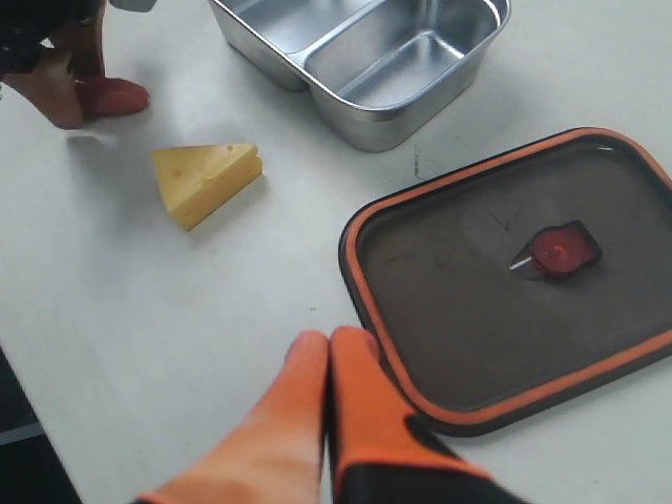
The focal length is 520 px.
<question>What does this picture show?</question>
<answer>A gripper with orange fingers reaches over a pale table holding a toy cheese wedge, a divided metal container and a dark tray with an orange rim.</answer>
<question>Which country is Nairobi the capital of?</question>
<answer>Kenya</answer>
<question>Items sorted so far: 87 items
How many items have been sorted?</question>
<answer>So far, 87 items have been sorted.</answer>
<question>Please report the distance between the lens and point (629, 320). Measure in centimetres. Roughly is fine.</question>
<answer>30 cm</answer>
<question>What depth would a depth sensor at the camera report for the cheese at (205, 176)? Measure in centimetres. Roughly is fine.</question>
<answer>33 cm</answer>
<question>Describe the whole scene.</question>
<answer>A pale tabletop is seen from above, with orange gripper fingers coming in from the bottom. A dark tray with an orange rim sits on the right and holds a small red and black object, while a divided metal container is at the top. A yellow cheese wedge lies to the left, and another gripper with reddish tips shows in the top left corner.</answer>
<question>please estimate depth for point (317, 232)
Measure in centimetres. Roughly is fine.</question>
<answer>35 cm</answer>
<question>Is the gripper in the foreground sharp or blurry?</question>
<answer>Somewhat blurry</answer>
